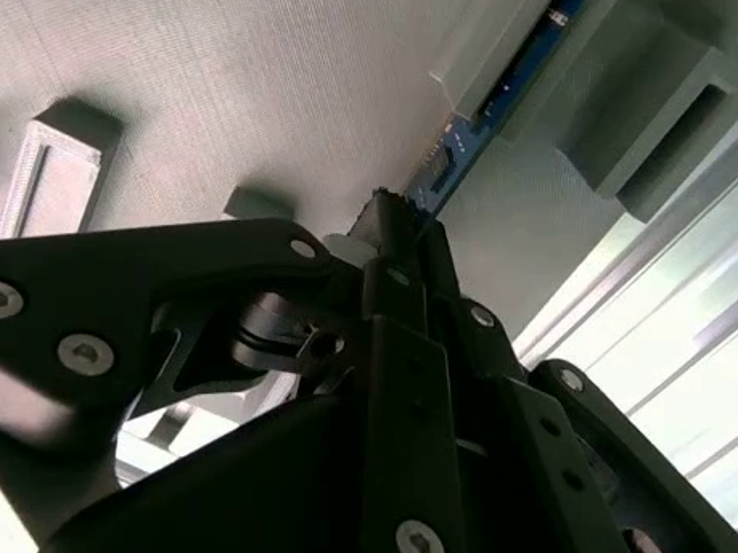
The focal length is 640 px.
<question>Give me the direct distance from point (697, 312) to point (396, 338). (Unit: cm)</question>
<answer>The distance is about 13 cm.</answer>
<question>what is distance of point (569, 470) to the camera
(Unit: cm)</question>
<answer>It's 9 cm away.</answer>
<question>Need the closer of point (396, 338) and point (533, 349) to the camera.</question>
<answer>Point (396, 338), it seems.</answer>
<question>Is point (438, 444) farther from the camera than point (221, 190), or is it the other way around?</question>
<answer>Point (221, 190) is the farther one.</answer>
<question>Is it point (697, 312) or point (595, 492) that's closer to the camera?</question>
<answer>Point (595, 492) is nearer.</answer>
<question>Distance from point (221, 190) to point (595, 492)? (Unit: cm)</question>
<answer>That's roughly 11 cm.</answer>
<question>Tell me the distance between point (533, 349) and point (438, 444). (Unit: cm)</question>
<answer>~12 cm</answer>
